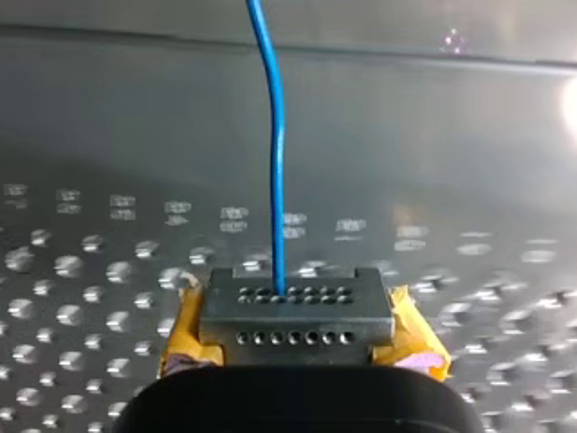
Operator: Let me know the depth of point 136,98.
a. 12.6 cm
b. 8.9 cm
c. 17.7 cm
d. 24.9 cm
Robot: c
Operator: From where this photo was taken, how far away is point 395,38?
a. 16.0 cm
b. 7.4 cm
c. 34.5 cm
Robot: a
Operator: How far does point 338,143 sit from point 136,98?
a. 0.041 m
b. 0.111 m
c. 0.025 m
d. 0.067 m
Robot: d
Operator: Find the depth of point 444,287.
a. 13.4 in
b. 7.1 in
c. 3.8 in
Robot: b
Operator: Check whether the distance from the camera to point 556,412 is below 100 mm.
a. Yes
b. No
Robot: b
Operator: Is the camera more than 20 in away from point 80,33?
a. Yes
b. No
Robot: b
